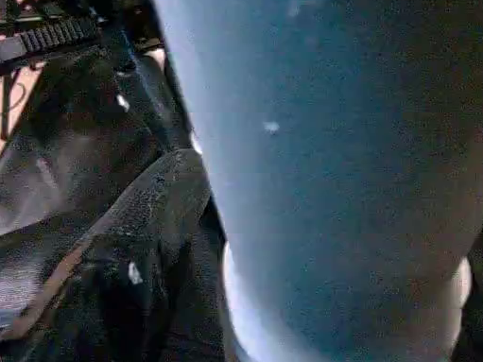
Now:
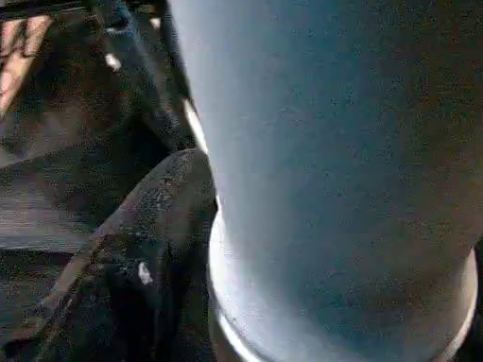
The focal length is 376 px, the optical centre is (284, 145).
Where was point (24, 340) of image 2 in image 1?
on the gripper
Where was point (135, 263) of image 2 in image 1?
on the gripper
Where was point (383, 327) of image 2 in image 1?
on the gripper
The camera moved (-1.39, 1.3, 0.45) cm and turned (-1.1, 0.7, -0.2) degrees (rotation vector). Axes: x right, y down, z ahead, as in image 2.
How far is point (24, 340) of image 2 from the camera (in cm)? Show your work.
Same point in image 1: it moves with the camera, so can't triangulate
Depth by eye ≈ 5.1 cm
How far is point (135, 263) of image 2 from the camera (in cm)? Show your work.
Same point in image 1: it moves with the camera, so can't triangulate
Depth by eye ≈ 6.2 cm
